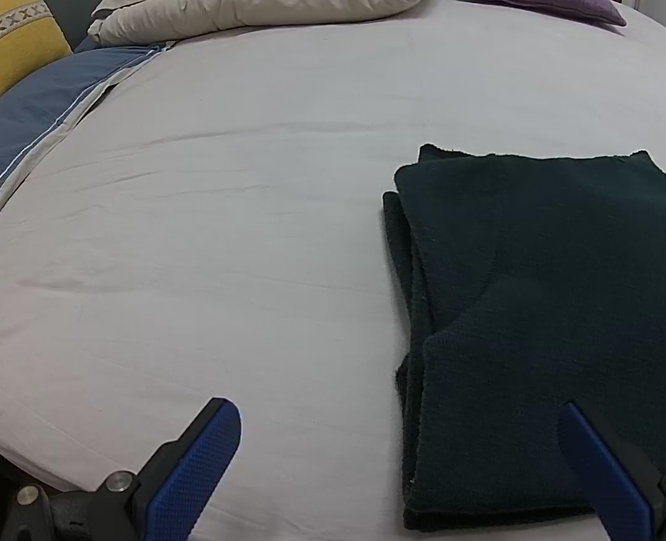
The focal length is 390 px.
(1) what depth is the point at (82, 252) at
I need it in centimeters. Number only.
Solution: 32.1
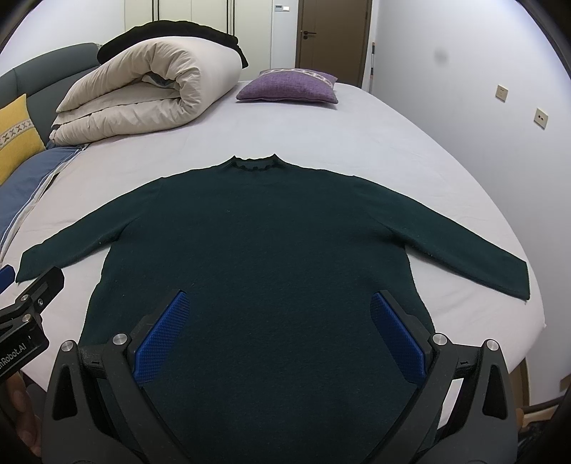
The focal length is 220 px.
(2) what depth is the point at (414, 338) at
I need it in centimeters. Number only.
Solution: 7.2
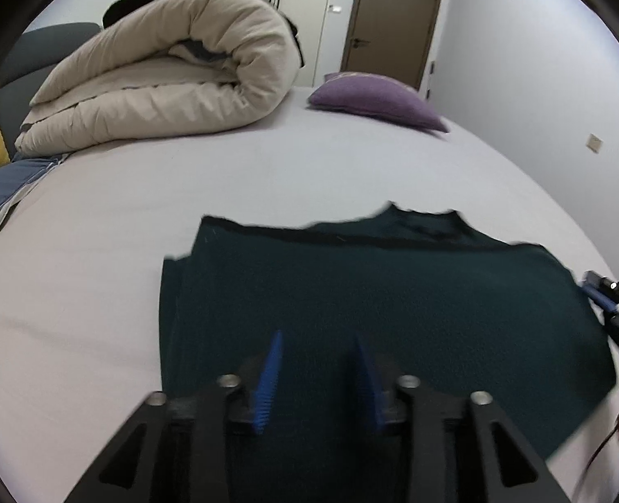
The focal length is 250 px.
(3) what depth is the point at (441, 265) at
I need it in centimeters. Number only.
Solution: 19.2
